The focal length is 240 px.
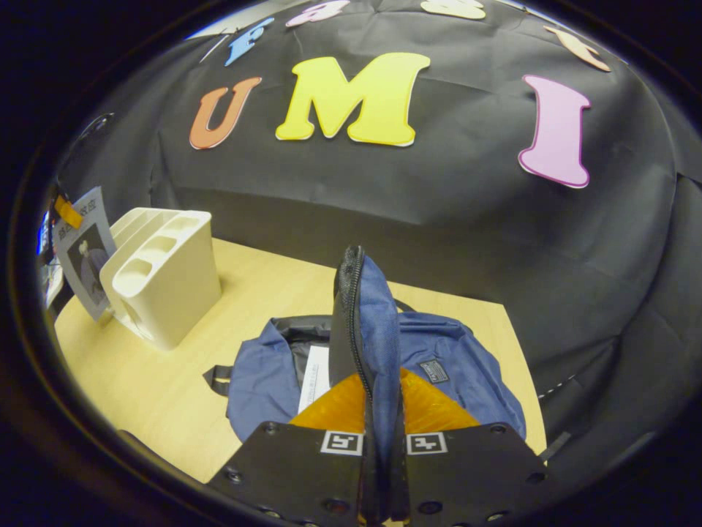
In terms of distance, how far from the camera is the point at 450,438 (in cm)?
5.4

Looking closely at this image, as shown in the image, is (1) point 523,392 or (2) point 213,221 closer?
(1) point 523,392

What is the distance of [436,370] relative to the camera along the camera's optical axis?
0.278 metres

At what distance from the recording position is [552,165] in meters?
0.300

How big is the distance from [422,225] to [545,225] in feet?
0.869

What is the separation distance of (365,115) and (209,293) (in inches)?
20.33

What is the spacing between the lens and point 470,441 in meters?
0.050

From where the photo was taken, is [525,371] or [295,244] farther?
[295,244]

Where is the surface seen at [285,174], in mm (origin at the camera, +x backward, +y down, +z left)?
(-551, -252, 167)

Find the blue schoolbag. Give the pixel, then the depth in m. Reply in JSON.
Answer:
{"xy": [458, 365], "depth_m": 0.286}

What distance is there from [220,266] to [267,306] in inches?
9.47

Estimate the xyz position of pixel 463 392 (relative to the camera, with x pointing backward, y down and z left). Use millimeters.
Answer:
(-238, 184, -139)

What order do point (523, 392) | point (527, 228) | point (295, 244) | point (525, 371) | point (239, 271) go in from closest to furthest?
1. point (523, 392)
2. point (525, 371)
3. point (527, 228)
4. point (239, 271)
5. point (295, 244)

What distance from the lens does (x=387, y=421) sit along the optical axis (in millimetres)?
81

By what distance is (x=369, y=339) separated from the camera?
0.405ft

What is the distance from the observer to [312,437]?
6.2cm

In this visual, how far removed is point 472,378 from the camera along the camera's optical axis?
0.259 meters

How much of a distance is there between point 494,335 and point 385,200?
1.315ft
